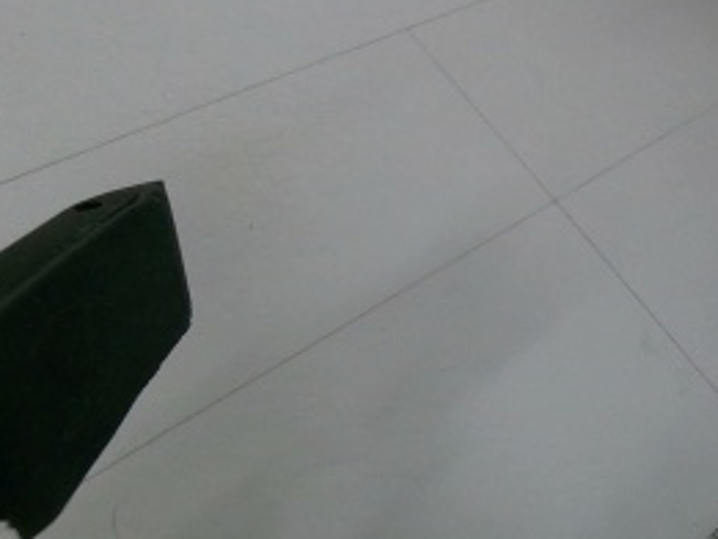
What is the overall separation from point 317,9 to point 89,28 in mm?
82

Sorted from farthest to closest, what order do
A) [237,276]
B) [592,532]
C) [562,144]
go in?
1. [562,144]
2. [237,276]
3. [592,532]

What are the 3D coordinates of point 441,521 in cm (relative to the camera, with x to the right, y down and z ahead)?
(2.2, 6.7, 15.8)

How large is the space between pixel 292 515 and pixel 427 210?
0.332 ft

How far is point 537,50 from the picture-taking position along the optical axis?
235 millimetres

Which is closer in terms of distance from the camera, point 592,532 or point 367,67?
point 592,532

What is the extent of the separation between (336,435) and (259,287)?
0.050m

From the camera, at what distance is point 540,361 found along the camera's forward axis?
0.584ft

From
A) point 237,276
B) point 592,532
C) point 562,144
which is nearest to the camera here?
point 592,532

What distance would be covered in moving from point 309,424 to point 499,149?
0.116 m

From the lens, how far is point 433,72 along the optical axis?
0.226 metres

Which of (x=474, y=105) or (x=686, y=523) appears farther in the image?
(x=474, y=105)

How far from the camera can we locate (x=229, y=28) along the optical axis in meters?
0.229

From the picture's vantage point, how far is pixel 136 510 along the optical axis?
0.157 metres

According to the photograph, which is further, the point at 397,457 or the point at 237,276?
the point at 237,276

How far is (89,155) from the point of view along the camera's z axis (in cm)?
20.1

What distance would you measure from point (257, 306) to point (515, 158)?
105mm

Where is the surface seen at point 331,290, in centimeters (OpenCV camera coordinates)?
(-0.8, 0.6, 18.5)

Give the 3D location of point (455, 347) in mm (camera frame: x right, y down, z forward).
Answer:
(29, 24, 179)

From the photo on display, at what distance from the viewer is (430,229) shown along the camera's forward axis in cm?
19.6

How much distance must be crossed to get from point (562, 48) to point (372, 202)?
0.112m

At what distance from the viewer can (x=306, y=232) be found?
0.633 ft

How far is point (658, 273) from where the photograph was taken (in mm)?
194
